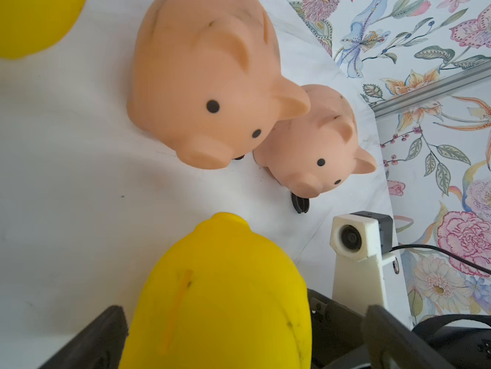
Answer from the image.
In the wrist image, what vertical offset does the pink piggy bank at (213, 94) have from the end effector's pointing axis?
[A] 66 millimetres down
[B] 66 millimetres up
B
What about the yellow piggy bank at (0, 8), within 58 millimetres of the jaw tips?
[A] Yes
[B] No
B
Along the approach axis, how far is the pink piggy bank at (213, 94) ahead of the jaws?
[A] 40 millimetres
[B] 147 millimetres
[C] 77 millimetres
C
By how much, and which way, is the pink piggy bank at (213, 94) off to the side of the gripper?
18 millimetres left
